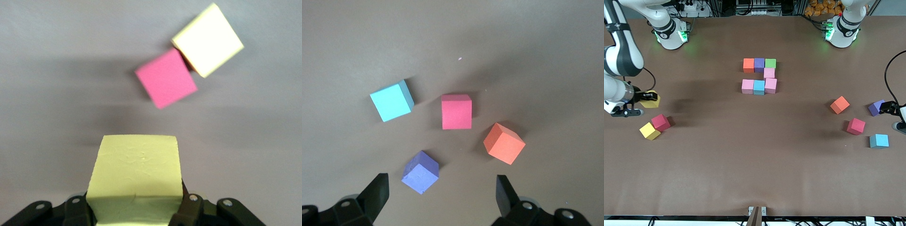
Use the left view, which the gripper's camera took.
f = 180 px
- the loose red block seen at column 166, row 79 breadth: 0.06 m
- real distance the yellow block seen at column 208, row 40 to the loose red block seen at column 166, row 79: 0.07 m
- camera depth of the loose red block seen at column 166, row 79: 0.24 m
